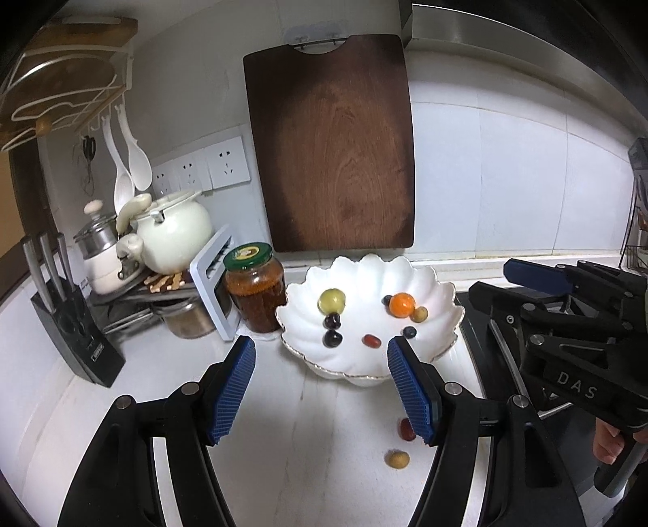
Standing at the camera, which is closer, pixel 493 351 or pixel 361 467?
pixel 361 467

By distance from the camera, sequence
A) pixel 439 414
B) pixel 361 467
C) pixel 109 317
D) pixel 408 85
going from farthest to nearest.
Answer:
pixel 109 317
pixel 408 85
pixel 361 467
pixel 439 414

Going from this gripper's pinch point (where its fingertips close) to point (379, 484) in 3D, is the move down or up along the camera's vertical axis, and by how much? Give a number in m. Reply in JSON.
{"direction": "down", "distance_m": 0.194}

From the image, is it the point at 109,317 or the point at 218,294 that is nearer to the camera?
the point at 218,294

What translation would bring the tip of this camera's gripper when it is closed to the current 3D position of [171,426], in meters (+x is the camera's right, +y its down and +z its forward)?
(-0.045, 0.011, -0.075)

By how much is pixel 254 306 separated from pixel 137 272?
27.3 centimetres

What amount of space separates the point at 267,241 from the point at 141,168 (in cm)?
30.2

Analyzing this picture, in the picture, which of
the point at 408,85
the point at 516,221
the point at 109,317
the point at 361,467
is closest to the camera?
the point at 361,467

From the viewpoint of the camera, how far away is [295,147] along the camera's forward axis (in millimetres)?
372

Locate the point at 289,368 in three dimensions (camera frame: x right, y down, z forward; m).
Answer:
(-0.048, 0.143, 0.363)

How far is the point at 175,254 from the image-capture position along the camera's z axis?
0.37m

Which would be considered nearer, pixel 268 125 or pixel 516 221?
pixel 268 125

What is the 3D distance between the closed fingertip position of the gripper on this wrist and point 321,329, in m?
0.29

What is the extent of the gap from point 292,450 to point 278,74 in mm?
543

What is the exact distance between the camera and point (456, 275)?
1.562 ft

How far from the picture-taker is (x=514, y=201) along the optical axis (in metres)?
0.38

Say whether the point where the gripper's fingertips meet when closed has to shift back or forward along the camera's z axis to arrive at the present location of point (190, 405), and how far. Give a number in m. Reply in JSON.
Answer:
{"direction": "back", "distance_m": 0.065}

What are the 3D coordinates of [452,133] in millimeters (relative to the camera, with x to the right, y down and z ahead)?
(231, -249, 340)

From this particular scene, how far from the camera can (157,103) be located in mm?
347

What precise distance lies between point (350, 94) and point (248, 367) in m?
0.39

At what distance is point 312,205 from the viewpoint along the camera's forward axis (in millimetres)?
423

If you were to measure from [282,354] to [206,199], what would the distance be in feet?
1.15

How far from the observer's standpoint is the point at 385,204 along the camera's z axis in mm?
404

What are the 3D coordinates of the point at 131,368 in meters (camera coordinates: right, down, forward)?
(-0.387, 0.190, 0.375)

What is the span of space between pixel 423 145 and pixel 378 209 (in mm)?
144

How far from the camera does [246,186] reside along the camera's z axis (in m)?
0.45

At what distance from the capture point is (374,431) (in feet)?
0.84
